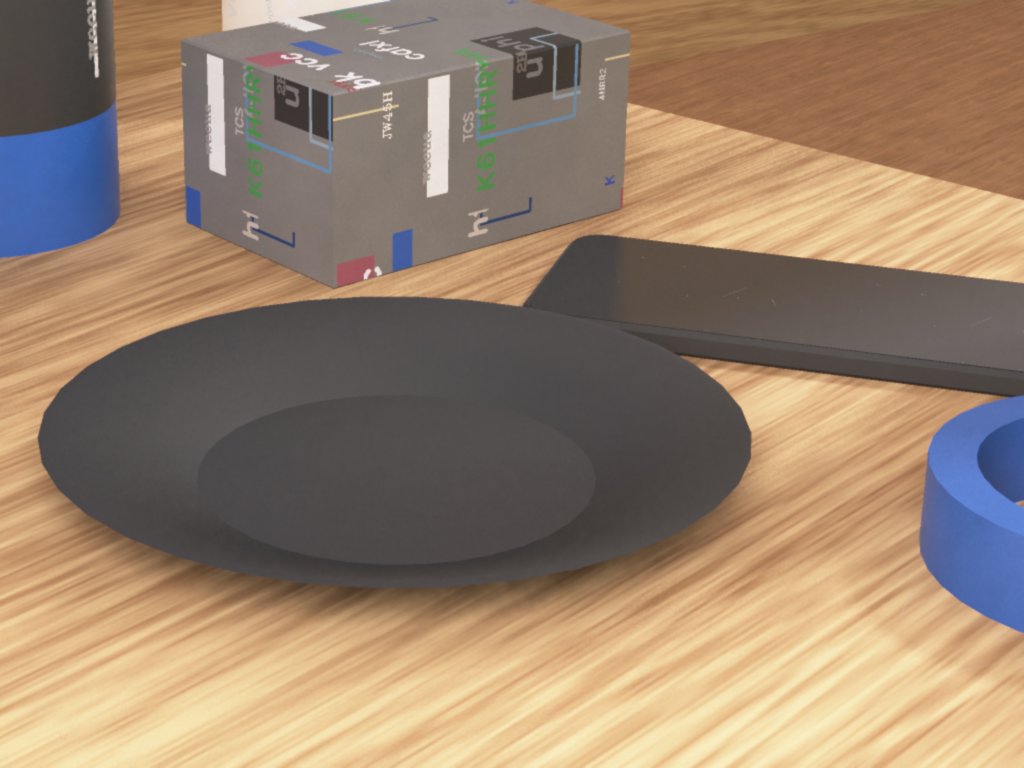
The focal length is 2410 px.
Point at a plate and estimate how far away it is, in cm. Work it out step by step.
Position in the image: (394, 442)
Endpoints: (38, 442), (750, 442)
Span in the image = 750 − 38 = 712 px
Actual span ≈ 17.7 cm
Distance = focal length × actual span ÷ span in the image = 2410 × 17.7 ÷ 712 = 59.9 cm
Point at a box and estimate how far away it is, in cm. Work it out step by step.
Position in the image: (402, 132)
Endpoints: (185, 177), (627, 95)
Span in the image = √((627 − 185)² + (177 − 95)²) = 450 px
Actual span ≈ 15.0 cm
Distance = focal length × actual span ÷ span in the image = 2410 × 15.0 ÷ 450 = 80.3 cm
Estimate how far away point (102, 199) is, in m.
0.789
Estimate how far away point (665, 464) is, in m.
0.609
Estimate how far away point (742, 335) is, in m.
0.701
